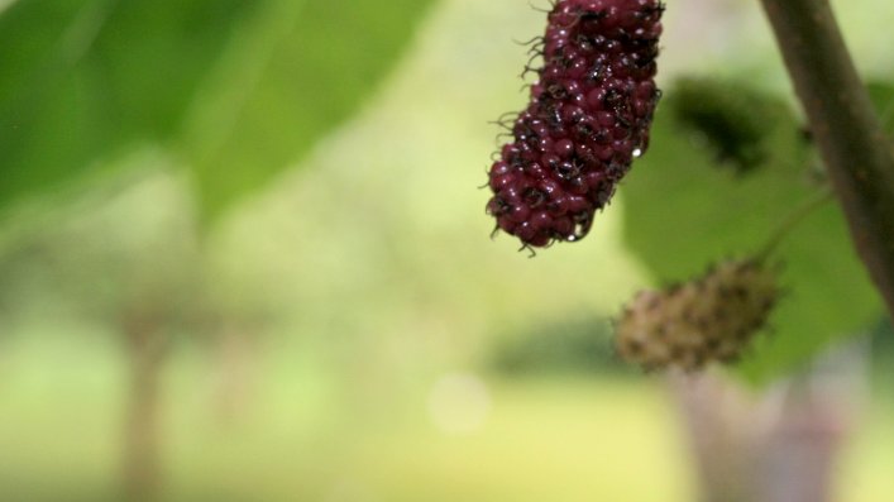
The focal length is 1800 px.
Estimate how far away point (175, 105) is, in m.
0.17
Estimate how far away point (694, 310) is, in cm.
20.8
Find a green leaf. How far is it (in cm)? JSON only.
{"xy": [750, 214], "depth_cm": 26.8}
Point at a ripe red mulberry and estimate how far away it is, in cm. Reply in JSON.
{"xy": [582, 108], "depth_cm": 15.8}
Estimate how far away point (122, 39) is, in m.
0.18
